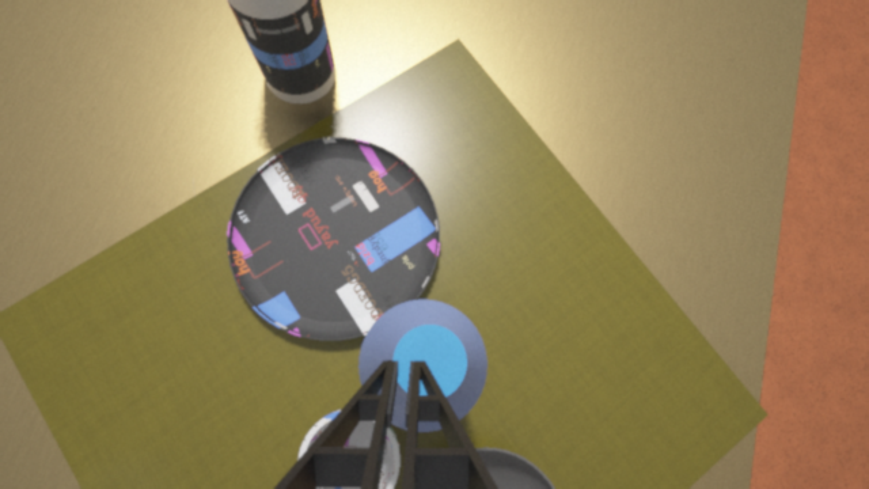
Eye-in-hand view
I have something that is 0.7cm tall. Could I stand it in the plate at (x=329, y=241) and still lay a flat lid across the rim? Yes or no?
Yes.
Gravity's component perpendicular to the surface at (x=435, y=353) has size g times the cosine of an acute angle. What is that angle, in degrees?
0 degrees.
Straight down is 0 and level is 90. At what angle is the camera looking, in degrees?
15 degrees.
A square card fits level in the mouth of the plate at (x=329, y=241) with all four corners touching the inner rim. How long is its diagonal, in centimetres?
17.8cm.
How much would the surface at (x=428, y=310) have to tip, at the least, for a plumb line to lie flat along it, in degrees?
26 degrees.
